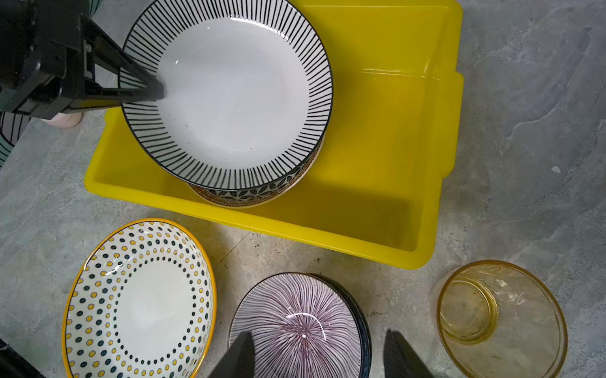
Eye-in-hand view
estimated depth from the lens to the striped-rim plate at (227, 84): 11.7 inches
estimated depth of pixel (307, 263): 12.5 inches
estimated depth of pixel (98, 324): 13.8 inches
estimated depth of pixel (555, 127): 11.3 inches
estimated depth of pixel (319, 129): 10.9 inches
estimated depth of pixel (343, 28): 11.9 inches
